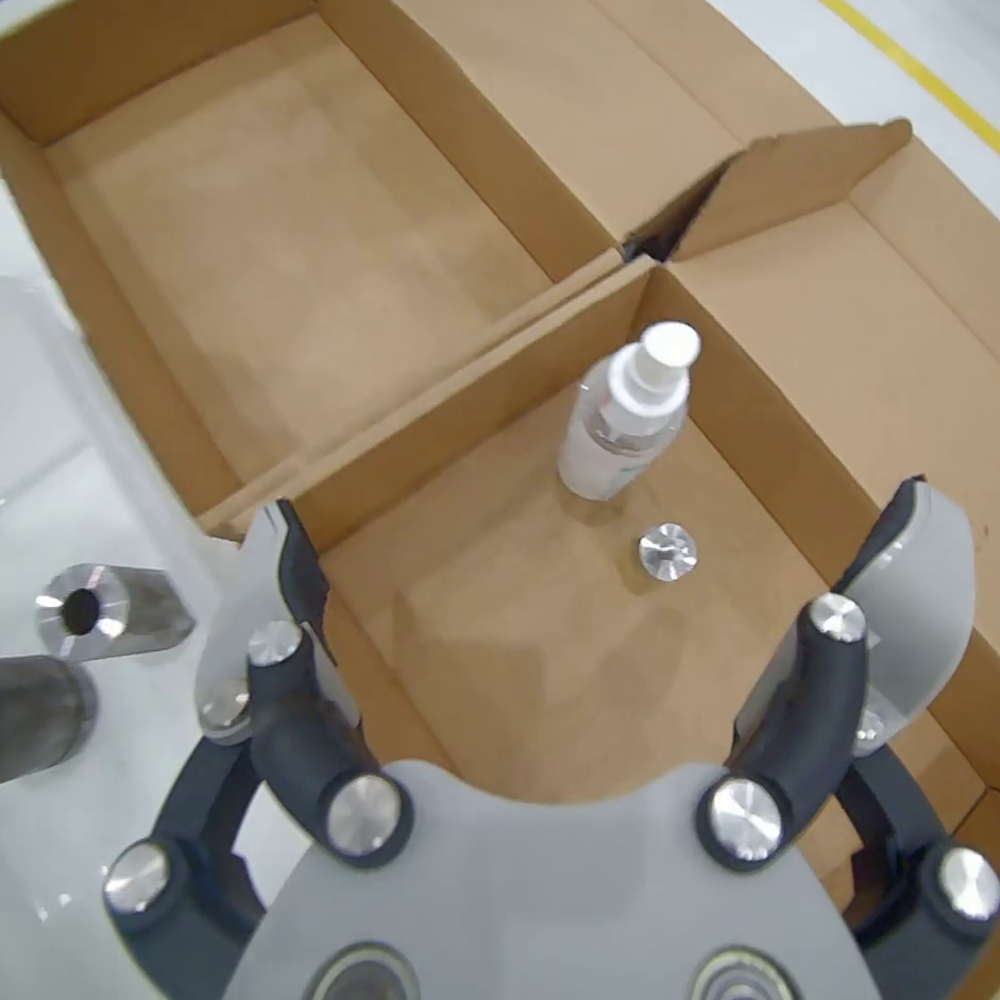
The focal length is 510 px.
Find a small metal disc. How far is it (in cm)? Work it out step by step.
Location: (665, 548)
Edges: (641, 566), (692, 538)
Span in the image = sqrt((692 - 641)^2 + (566 - 538)^2) = 58 px
Physical span ≈ 3.0 cm
Depth = focal length * physical span / span in the image = 510 * 3.0 / 58 = 26.4 cm
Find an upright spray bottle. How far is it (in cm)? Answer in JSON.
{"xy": [625, 427], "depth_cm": 16.8}
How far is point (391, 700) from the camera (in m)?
0.222
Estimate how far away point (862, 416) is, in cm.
23.1
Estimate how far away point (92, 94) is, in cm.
28.4
